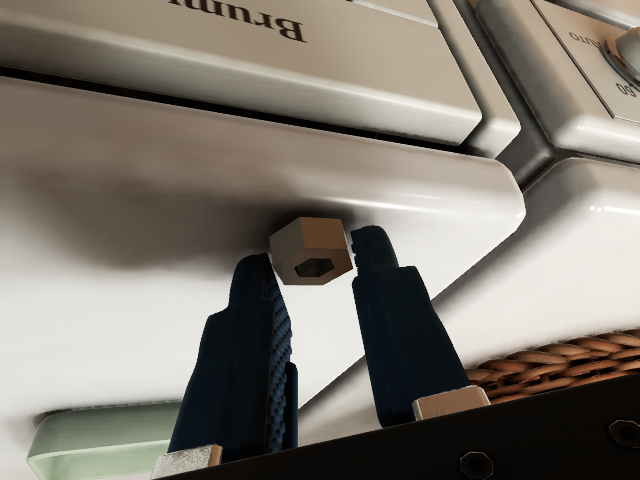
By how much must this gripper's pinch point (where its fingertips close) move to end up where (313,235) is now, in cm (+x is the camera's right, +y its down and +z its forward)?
(-0.2, -1.4, -1.5)

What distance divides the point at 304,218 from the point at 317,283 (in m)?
0.026

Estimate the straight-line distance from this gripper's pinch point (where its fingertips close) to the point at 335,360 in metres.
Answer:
0.138

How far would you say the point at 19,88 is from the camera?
0.119 meters

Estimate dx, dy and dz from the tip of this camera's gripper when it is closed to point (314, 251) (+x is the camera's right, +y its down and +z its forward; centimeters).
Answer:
(-0.1, -0.9, -1.6)

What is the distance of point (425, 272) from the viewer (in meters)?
0.197

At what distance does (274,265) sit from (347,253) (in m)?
0.022

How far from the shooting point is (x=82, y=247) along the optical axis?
5.55 inches

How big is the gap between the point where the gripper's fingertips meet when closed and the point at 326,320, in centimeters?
7.5

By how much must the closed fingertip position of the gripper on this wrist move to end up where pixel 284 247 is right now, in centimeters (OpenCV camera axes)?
(-1.0, -1.0, -1.2)

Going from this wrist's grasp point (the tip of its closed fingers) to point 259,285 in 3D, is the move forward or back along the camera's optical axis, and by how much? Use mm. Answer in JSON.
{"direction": "back", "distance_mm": 23}

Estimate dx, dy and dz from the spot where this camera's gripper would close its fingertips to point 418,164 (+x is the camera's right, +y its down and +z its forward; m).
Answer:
(0.034, -0.039, 0.011)

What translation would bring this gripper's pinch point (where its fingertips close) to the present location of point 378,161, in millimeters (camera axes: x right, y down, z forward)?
(20, -38, 4)

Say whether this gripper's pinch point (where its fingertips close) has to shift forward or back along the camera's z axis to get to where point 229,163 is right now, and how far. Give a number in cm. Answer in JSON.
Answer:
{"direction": "back", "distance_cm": 2.0}

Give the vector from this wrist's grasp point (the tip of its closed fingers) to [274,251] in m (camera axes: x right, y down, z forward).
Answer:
(-0.014, -0.009, -0.010)

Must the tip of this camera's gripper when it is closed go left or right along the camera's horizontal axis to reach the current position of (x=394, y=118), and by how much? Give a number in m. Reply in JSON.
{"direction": "right", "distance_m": 0.027}

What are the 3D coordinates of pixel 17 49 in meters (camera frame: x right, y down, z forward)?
(-0.080, -0.051, 0.126)

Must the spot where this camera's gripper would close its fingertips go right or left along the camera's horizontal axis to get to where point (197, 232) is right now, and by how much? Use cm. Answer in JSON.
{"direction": "left", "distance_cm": 3.7}

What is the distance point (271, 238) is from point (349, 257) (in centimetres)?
2.5

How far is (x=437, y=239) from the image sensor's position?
0.573 ft
